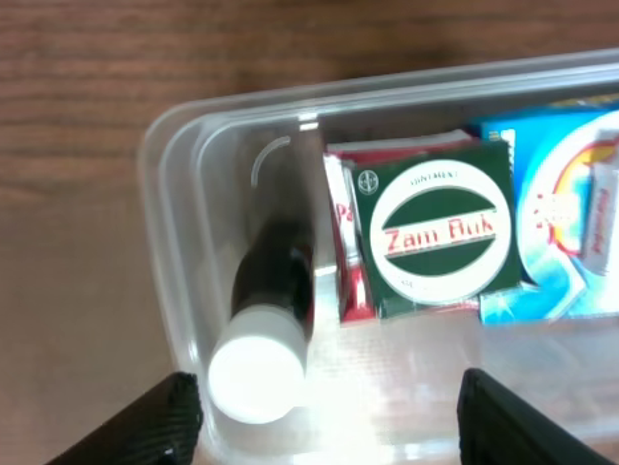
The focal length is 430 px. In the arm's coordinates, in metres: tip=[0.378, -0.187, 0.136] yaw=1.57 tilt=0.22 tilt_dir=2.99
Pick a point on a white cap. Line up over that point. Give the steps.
White cap: at (257, 367)
Spot straight below the gripper: (308, 240)
Offset right in the picture ≈ -0.016 m
Offset up in the picture ≈ -0.013 m
Picture right, in the arm's axes = (cos(yaw), sin(yaw)) = (cos(1.57), sin(1.57)) = (0.001, 1.000)
Picture up, in the arm's axes = (-sin(yaw), cos(yaw)) = (-1.000, 0.001)
Move = offset right × picture right + offset up × picture up = -0.016 × (0.001, 1.000) + (-0.013) × (-1.000, 0.001) = (0.013, -0.016) m
New position = tip + move = (0.378, -0.187) + (0.013, -0.016) = (0.391, -0.203) m
Length of the move = √(0.013² + (-0.016)²) = 0.021 m
Lined up before the move (within 0.02 m)? 0.021 ≥ 0.02, so no
